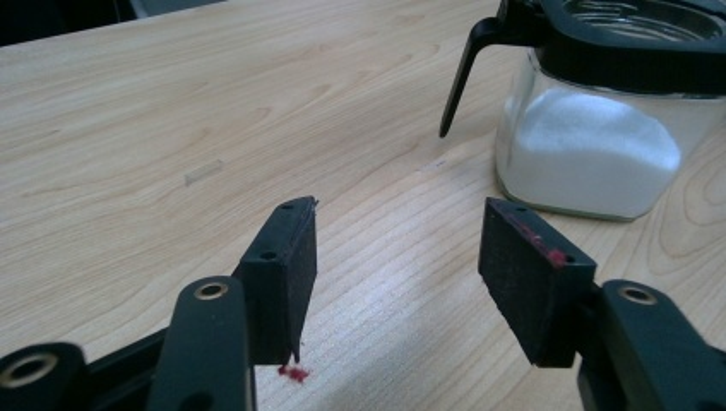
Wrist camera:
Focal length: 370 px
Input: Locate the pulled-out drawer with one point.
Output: can't see any pulled-out drawer
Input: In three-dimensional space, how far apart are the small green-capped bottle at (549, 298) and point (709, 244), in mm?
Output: not in view
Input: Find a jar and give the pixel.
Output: (600, 129)
